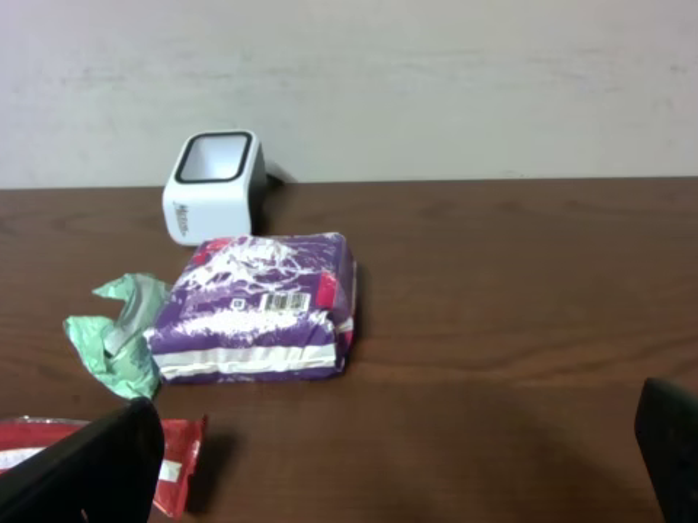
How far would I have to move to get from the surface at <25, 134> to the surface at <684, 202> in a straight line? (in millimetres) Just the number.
824
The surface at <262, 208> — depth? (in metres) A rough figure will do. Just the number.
0.58
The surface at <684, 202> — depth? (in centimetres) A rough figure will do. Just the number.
50
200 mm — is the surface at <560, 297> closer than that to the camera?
no
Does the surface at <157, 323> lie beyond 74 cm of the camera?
no
